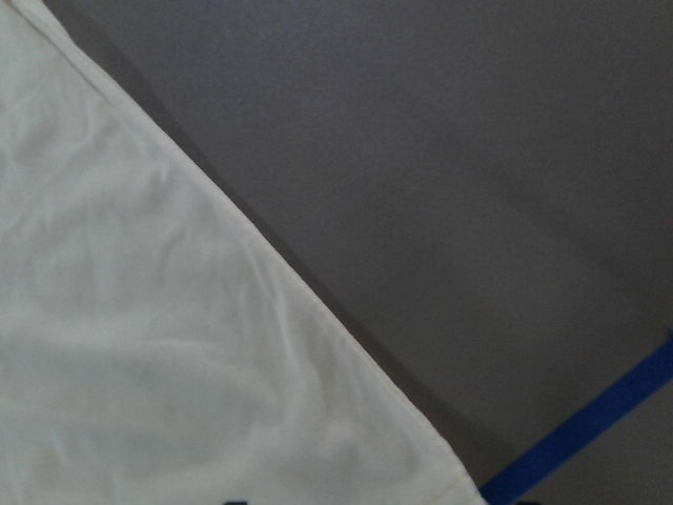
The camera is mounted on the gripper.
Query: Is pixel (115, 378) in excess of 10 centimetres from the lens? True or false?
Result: true
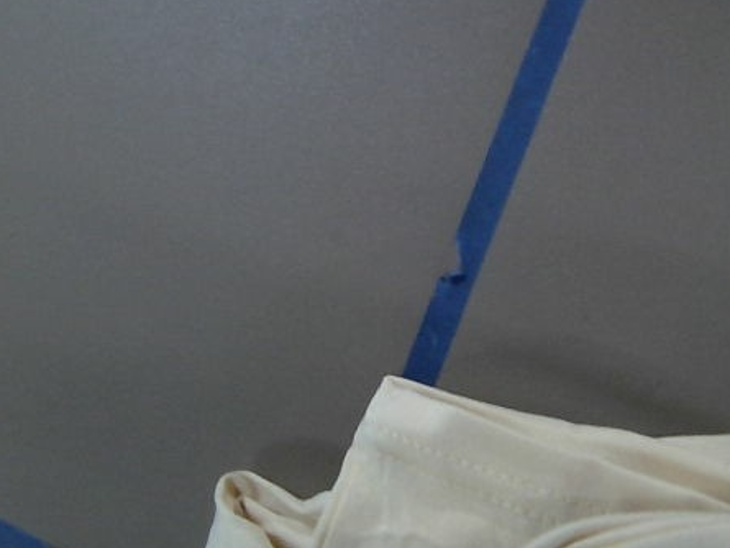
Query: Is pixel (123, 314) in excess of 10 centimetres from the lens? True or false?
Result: true
